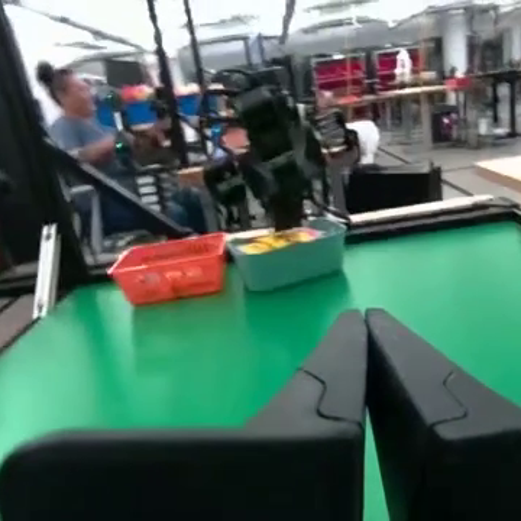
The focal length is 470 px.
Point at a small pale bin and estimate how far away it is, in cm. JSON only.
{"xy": [293, 264], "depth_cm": 66.4}
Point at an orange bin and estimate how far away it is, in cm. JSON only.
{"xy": [172, 275], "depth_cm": 68.7}
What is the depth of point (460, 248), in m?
0.714
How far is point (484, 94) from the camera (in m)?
4.848
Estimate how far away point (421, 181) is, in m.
3.178
